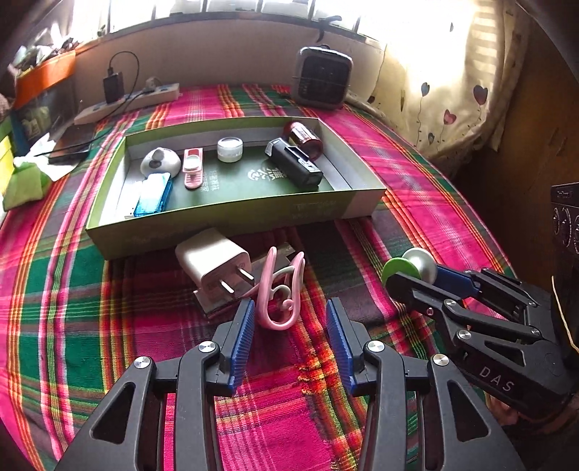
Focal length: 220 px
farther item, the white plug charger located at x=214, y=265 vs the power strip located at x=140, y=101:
The power strip
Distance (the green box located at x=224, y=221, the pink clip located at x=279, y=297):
6 centimetres
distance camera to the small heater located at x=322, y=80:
35 centimetres
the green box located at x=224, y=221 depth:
15 centimetres
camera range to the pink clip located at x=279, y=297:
13 centimetres
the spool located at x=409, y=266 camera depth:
13 centimetres
